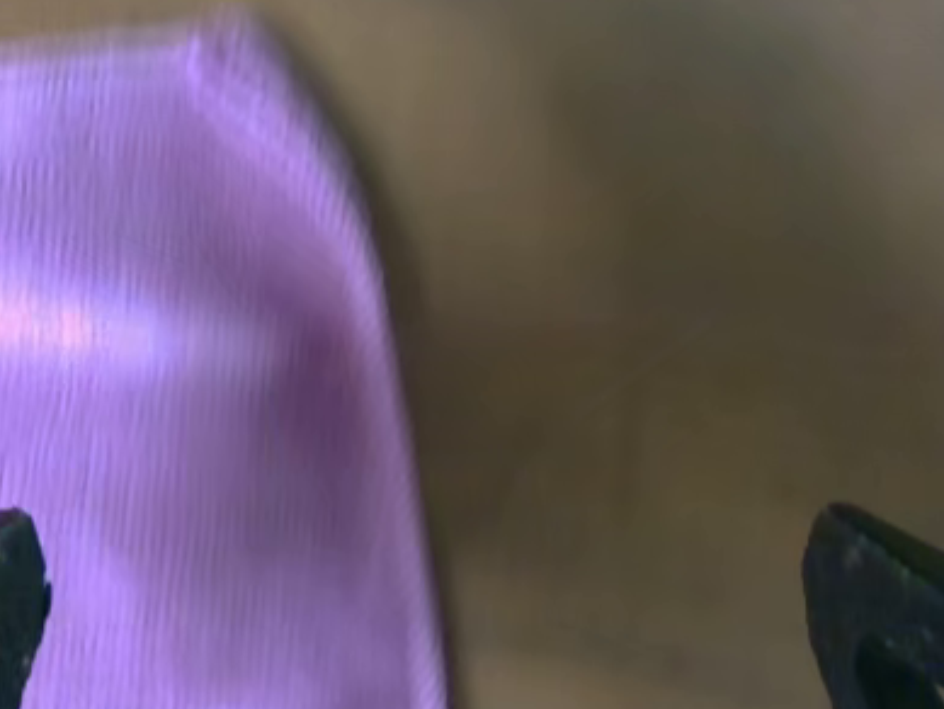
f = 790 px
The off-center distance of the cloth @ column 13, row 280 from the gripper centerline is 8.1 cm left.
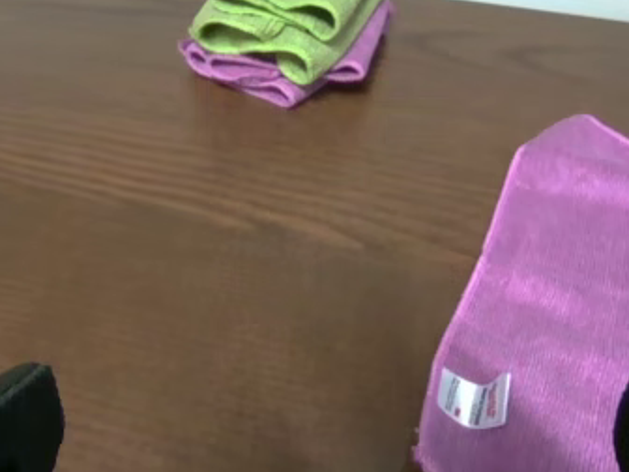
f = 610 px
The off-center distance of the small white tag @ column 472, row 403 from the gripper centerline is 6.1 cm right.
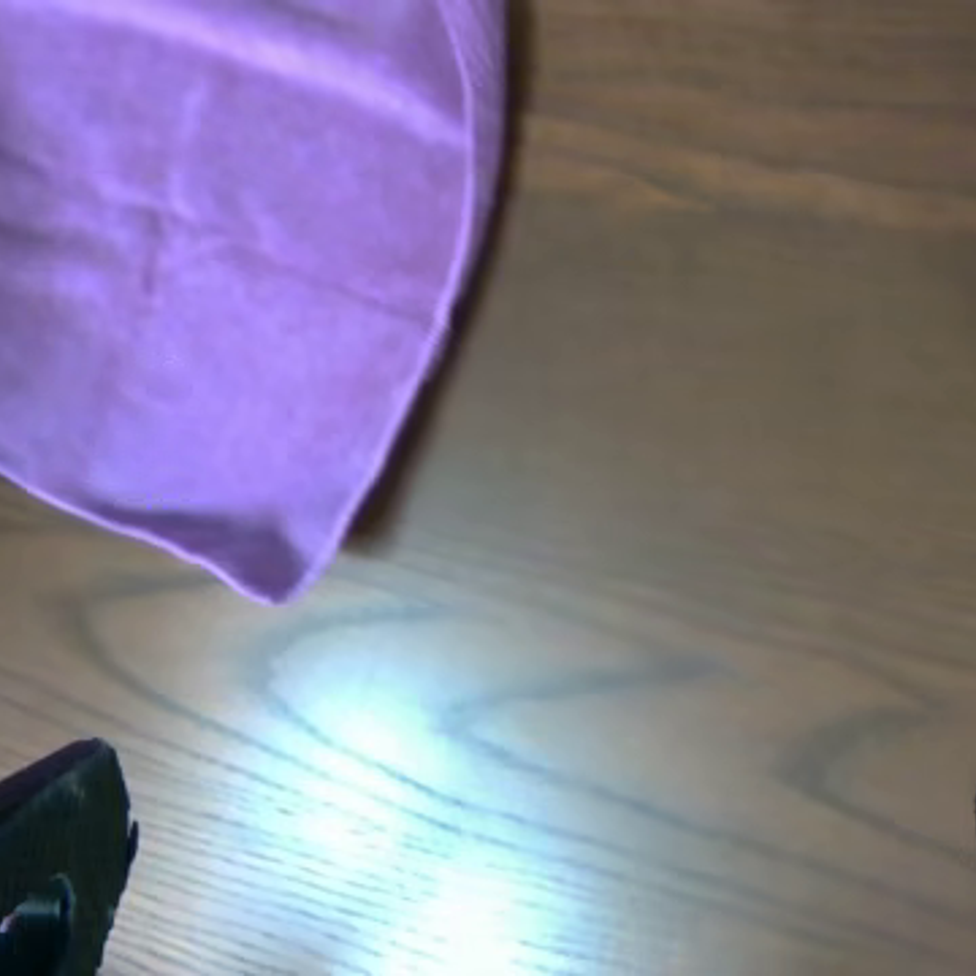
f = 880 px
The off-center distance of the cloth @ column 147, row 315 from the gripper centerline is 18.3 cm left.
